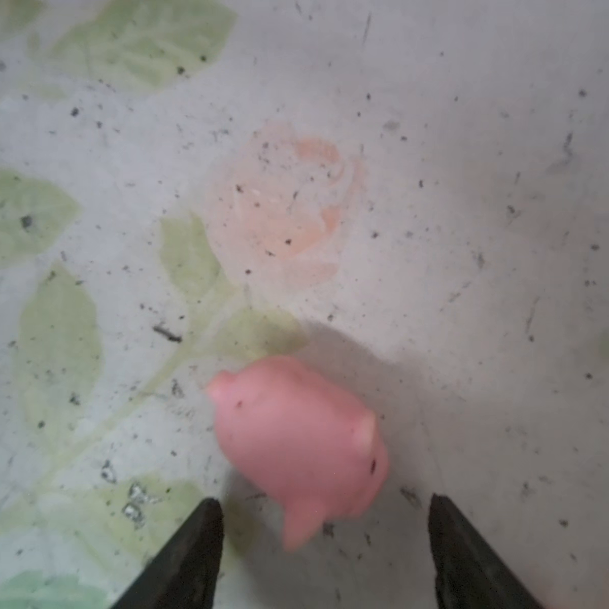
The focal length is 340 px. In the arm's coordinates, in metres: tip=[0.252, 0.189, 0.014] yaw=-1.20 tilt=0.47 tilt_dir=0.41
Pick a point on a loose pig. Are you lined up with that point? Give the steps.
Loose pig: pixel (300, 443)
Going straight down, the gripper lands at: (322, 503)
Gap right in the image ≈ -0.005 m
Gap up in the image ≈ 0.024 m
Image right, in the arm's axes = (cos(yaw), sin(yaw)) = (cos(-1.20), sin(-1.20)) = (0.362, -0.932)
Image up, in the arm's axes = (-sin(yaw), cos(yaw)) = (0.932, 0.362)
Move = gap right × image right + gap up × image up = -0.005 × (0.362, -0.932) + 0.024 × (0.932, 0.362) = (0.021, 0.013) m
Goal = tip + move = (0.252, 0.189) + (0.021, 0.013) = (0.273, 0.202) m
Length of the move = √(0.021² + 0.013²) = 0.025 m
Lined up (within 0.02 m)? 0.025 ≥ 0.02, so no
